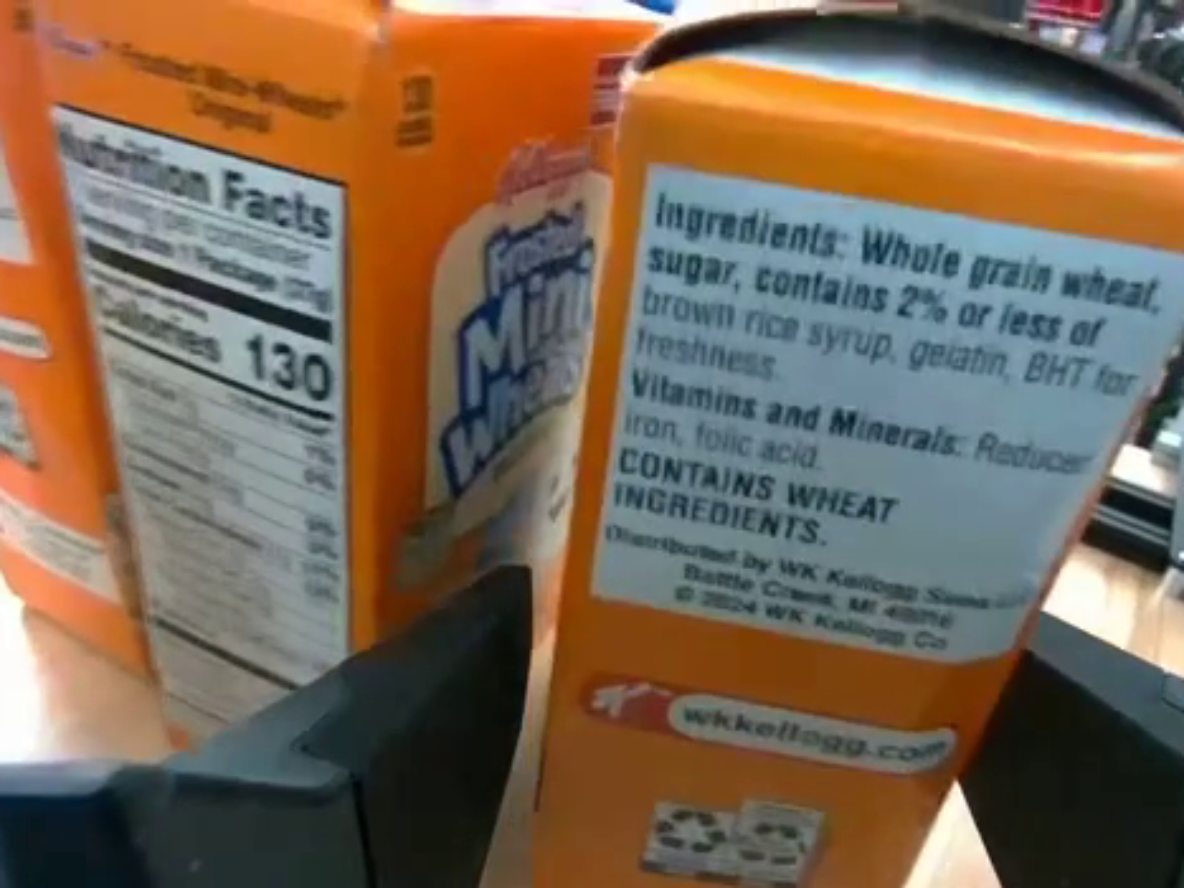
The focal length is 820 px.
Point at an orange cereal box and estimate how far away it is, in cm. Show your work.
Position in the image: (858, 457)
Edge pixels: (581, 439), (1091, 503)
Apparent size = √((1091 − 581)² + (503 − 439)²) = 514 px
Real size ≈ 3.8 cm
Distance from the camera = focal length × real size / apparent size = 820 × 3.8 / 514 = 6.1 cm
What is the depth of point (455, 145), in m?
0.085
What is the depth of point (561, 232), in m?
0.112
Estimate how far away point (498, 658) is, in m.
0.089
